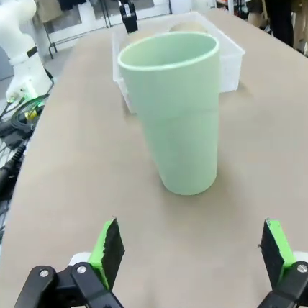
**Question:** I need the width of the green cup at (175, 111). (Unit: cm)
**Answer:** 7.1 centimetres.

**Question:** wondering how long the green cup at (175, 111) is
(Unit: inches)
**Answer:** 6.7 inches.

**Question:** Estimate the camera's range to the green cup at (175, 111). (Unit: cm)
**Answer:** 20.5 centimetres.

